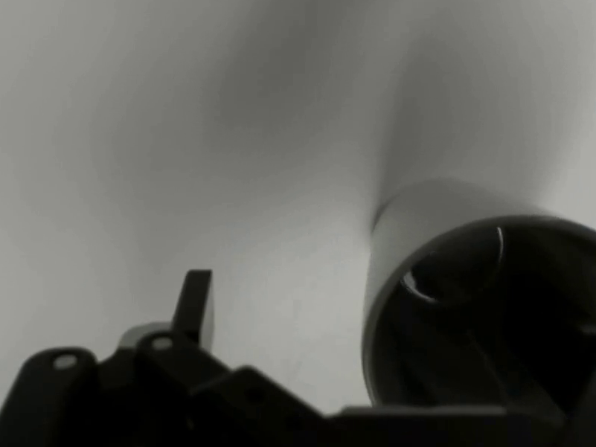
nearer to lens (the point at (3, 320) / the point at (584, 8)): The point at (584, 8)
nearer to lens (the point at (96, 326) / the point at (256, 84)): The point at (256, 84)
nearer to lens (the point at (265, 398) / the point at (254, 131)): The point at (265, 398)
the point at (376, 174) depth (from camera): 286 millimetres
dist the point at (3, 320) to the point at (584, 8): 357 millimetres
